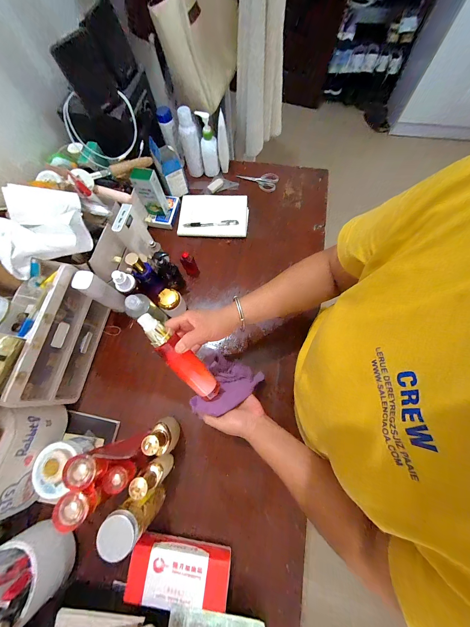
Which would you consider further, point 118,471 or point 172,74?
point 172,74

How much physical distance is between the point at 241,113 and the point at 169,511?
119.5cm

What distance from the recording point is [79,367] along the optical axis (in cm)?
53.7

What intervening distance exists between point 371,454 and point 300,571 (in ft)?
1.319

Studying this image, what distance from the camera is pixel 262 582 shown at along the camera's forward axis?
42.8 cm

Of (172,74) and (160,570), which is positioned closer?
(160,570)

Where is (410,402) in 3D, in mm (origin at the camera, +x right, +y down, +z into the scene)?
(153, 78, 204)

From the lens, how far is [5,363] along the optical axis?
0.389m

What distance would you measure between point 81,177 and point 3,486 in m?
0.620

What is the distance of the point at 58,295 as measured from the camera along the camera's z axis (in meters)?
0.452

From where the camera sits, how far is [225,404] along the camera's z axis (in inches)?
16.82

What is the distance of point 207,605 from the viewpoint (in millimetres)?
393

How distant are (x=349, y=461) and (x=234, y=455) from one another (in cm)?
34.7

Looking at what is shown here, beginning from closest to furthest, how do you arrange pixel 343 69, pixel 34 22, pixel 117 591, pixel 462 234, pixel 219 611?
pixel 462 234
pixel 219 611
pixel 117 591
pixel 34 22
pixel 343 69

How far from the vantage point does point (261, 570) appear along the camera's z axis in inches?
17.23

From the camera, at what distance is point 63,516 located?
34.1 centimetres

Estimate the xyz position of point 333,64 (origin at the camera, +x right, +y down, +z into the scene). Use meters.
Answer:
(0.626, -1.589, 1.494)

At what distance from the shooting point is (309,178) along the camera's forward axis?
2.396ft

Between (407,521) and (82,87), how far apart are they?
34.22 inches

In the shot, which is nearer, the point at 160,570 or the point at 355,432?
the point at 355,432

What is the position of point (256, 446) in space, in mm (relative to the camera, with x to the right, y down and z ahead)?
(37, 222, 392)

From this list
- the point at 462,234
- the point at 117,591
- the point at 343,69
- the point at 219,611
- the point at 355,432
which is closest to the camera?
the point at 462,234

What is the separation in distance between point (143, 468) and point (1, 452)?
0.238m
